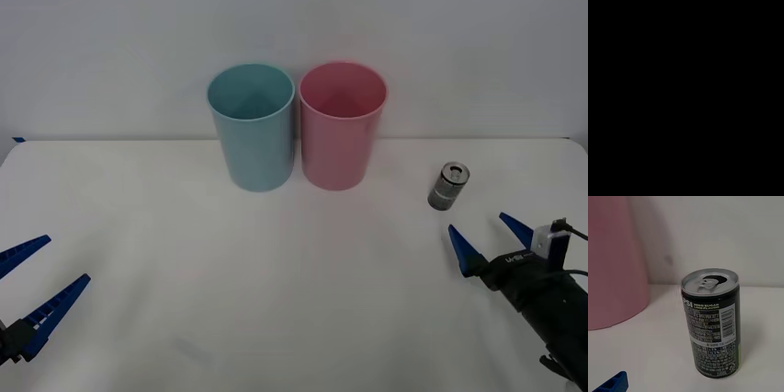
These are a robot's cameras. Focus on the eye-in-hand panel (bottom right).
Range to the pink bin at 606,237? (in inches) No need to be exact.
11 in

Find the distance between the can at 710,324 and the camera. (in inches) No need to be exact.
8 in

width check, the can at 710,324 vs 5 in: is it wider
No

Please, the length of the can at 710,324? (in inches) No need to be exact.
4 in

